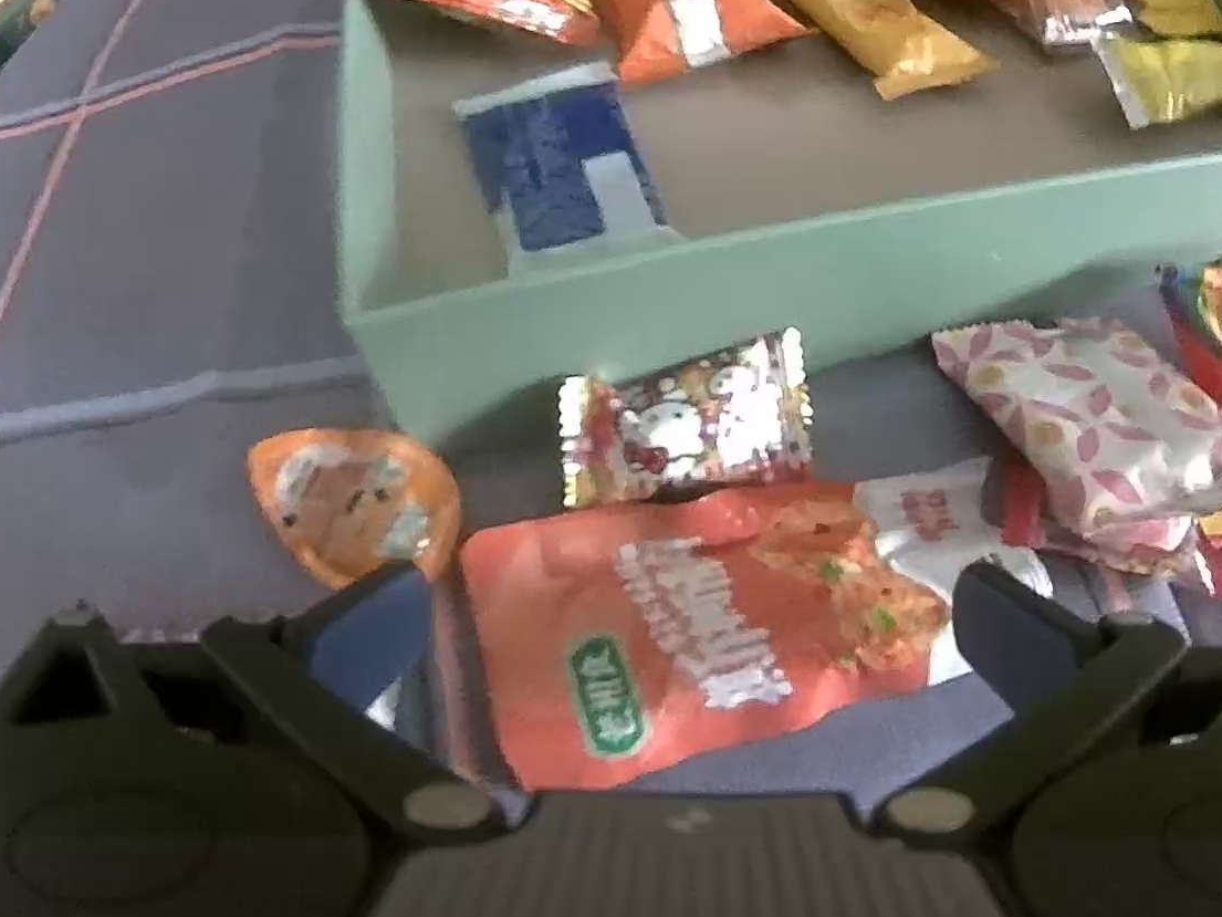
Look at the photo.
(1) If the robot picked up the blue checked cloth at (x=126, y=322), would it need to carry it left or right to reach the shallow green cardboard box at (x=635, y=311)?
Solution: right
(2) Does the shiny cat-picture candy wrapper at (x=685, y=421) exceed the width that fits between gripper fingers opened to 4.5 cm? (Y/N)
Solution: N
(3) Please state how far the shiny cat-picture candy wrapper at (x=685, y=421) has to travel left/right, up/down and forward/back, in directions relative to the camera, to get to the shallow green cardboard box at (x=635, y=311). No need to be exact.
Solution: left: 1 cm, up: 2 cm and back: 1 cm
(4) Is the flat orange foil pouch at (x=679, y=645) located up or down from the blue checked cloth at (x=126, y=322), as seen in the picture?
Solution: down
(5) Please say whether the blue checked cloth at (x=126, y=322) appears left or right of the flat orange foil pouch at (x=679, y=645) in the photo.
Solution: left
